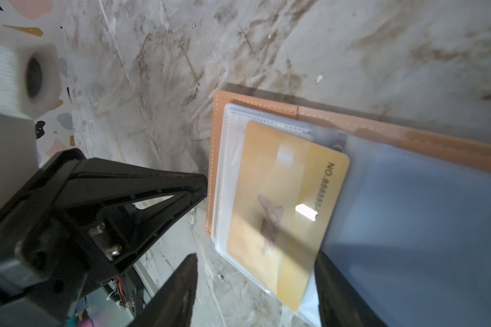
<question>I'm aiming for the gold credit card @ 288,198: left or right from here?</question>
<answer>Right.</answer>
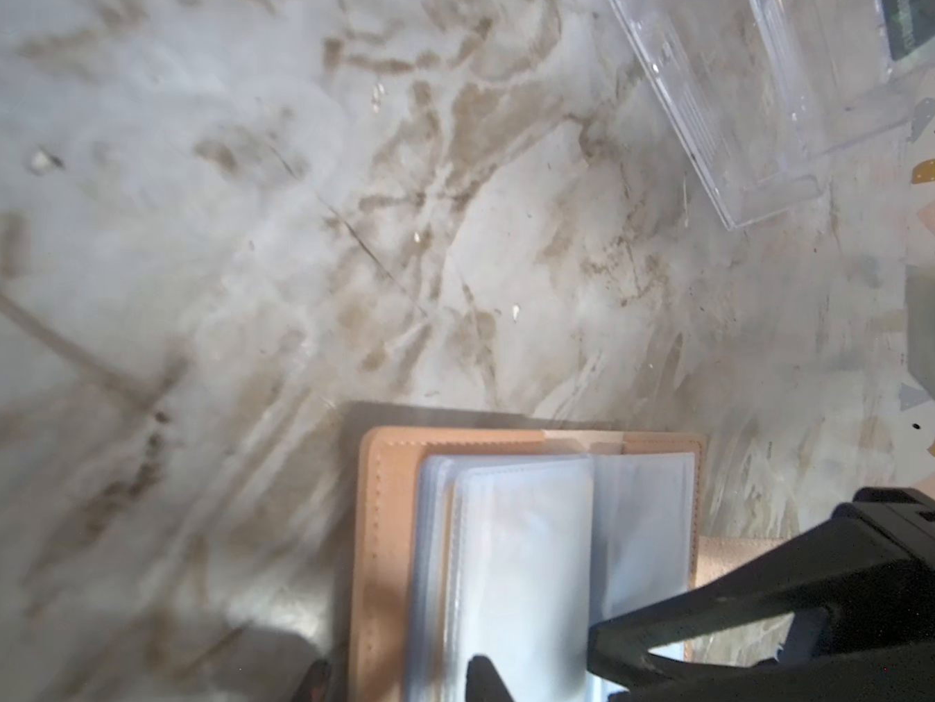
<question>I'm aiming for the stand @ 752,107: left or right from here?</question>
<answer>Right.</answer>
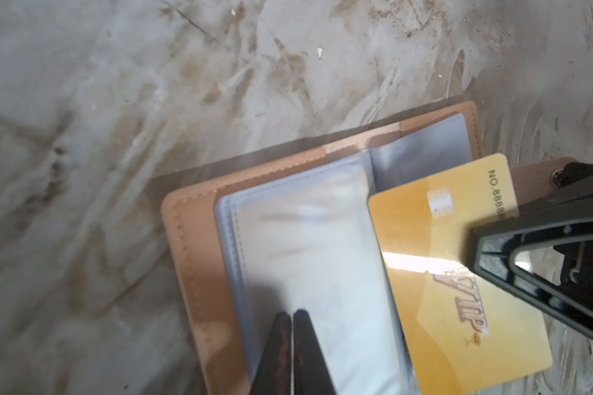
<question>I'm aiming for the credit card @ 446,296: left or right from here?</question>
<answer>Right.</answer>
